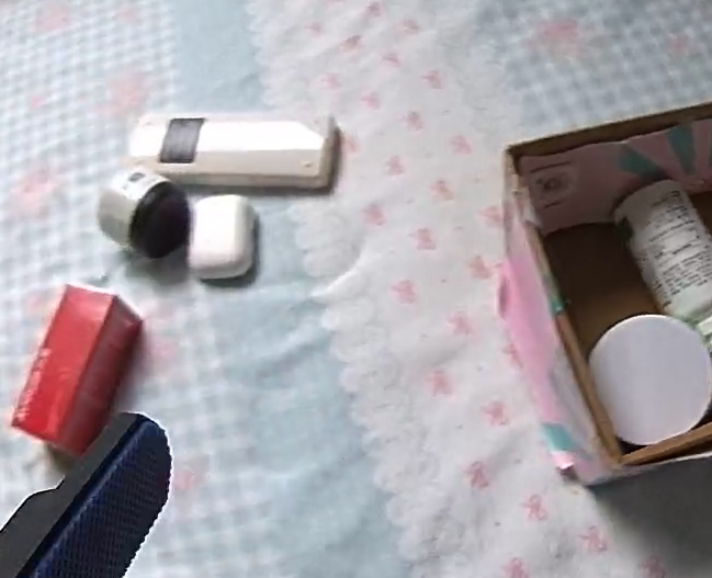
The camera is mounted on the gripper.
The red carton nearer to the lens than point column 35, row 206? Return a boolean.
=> True
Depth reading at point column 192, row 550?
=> 37.3cm.
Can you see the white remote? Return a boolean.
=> True
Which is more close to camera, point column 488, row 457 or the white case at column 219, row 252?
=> Point column 488, row 457.
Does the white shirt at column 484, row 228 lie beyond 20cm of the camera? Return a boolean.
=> White shirt not found.
